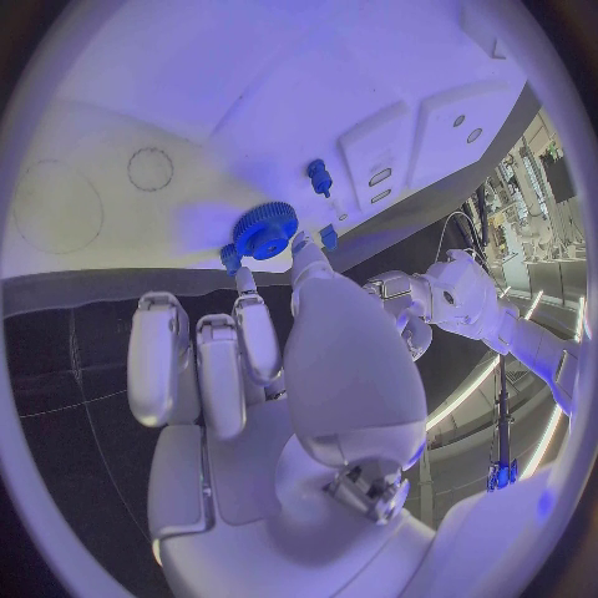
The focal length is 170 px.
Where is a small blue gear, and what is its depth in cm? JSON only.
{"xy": [264, 231], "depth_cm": 13.3}
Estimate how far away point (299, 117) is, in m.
0.069
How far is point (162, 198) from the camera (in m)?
0.074
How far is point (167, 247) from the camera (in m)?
0.112
